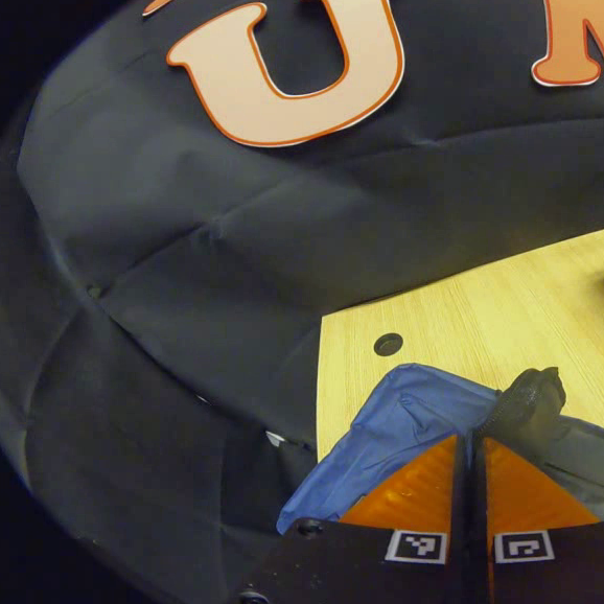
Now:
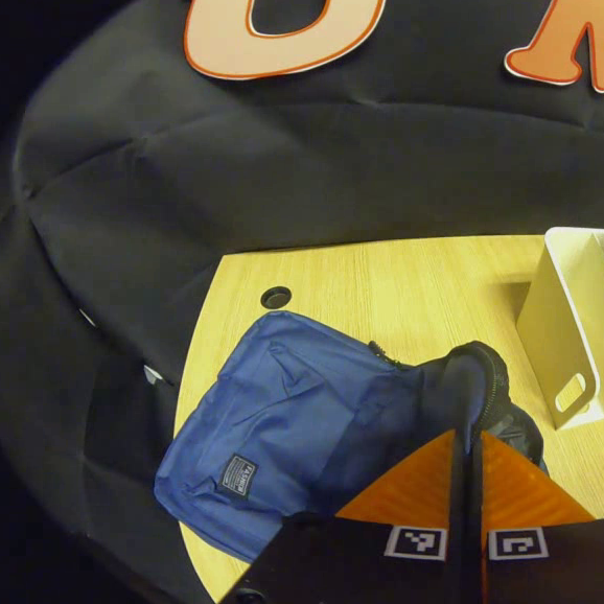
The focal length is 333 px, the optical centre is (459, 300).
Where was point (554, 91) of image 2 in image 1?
[585, 91]
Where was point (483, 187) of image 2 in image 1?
[552, 197]
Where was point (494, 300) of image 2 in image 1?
[593, 298]
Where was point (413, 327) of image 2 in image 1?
[526, 341]
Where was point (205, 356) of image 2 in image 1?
[334, 412]
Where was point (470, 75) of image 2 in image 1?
[508, 95]
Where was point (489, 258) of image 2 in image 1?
[575, 261]
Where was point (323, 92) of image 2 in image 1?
[378, 141]
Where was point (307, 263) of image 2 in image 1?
[408, 306]
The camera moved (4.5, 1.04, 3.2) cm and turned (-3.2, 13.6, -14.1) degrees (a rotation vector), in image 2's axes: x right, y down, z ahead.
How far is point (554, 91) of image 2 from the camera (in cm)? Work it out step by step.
Same point in image 1: (585, 91)
Lens distortion: too large to triangulate
Depth ≈ 41.1 cm
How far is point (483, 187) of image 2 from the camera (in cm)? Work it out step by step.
Same point in image 1: (552, 197)
Lens distortion: too large to triangulate
Depth ≈ 58.3 cm
